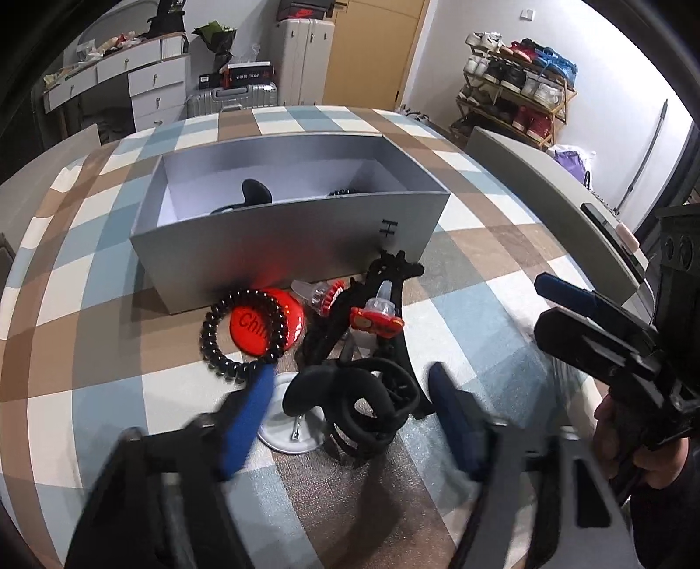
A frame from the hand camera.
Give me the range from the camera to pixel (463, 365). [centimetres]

15.6 centimetres

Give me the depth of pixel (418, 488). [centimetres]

10.9 centimetres

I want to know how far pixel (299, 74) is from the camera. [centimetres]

111.5 centimetres

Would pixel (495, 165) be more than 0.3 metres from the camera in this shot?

yes

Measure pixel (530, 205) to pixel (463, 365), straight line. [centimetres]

36.6 centimetres

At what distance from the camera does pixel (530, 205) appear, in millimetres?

360 millimetres

